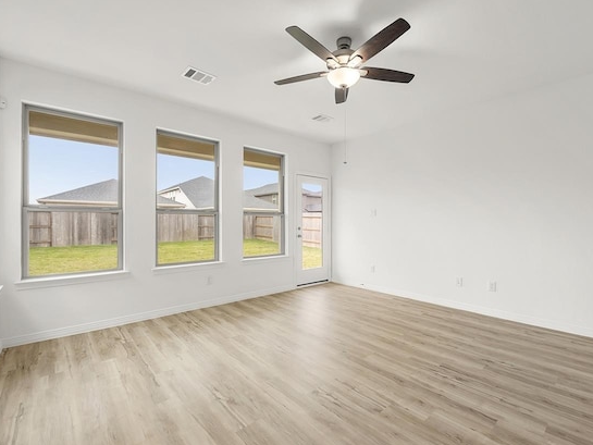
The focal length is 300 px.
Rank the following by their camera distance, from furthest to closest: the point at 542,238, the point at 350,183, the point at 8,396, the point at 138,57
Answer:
the point at 350,183
the point at 542,238
the point at 138,57
the point at 8,396

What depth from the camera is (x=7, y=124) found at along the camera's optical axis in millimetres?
3007

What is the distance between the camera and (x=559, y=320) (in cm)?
332

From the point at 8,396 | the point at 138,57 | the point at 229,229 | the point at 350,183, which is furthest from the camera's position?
the point at 350,183

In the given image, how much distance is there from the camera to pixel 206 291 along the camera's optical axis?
4.34 meters

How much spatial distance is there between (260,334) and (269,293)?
5.66 ft

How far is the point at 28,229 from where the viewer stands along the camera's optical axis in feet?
10.5

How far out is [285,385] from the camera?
2.30 m

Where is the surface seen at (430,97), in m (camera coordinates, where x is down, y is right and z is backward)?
(-1.60, 1.72, -3.72)

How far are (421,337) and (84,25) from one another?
13.9ft

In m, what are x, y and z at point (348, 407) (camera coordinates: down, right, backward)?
(1.25, 0.36, -2.01)

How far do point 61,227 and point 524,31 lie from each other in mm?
4891

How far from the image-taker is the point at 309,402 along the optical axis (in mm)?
2082

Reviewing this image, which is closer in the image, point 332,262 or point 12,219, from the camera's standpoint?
point 12,219

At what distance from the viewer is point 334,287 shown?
5.49 metres

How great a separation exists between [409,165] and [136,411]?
4.56m

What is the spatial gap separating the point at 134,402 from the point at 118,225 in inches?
89.0

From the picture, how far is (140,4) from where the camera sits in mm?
2221

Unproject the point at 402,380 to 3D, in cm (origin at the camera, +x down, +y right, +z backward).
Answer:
(125, 84, -233)

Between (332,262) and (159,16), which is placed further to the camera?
(332,262)

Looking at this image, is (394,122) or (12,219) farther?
(394,122)

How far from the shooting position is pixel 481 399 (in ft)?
6.76

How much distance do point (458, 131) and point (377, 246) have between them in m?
2.22
